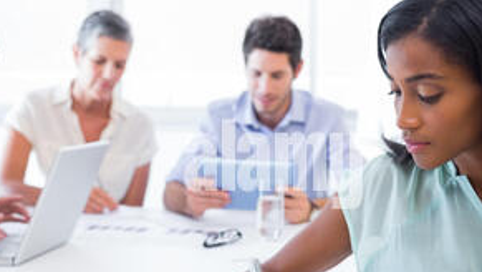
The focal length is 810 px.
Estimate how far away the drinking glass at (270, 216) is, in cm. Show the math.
Edges: (273, 192), (274, 241)
True span ≈ 13.0 cm
Span in pixels = √((274 − 273)² + (241 − 192)²) = 49 px
Depth = focal length × true span ÷ span in pixels = 810 × 13.0 ÷ 49 = 214.9 cm
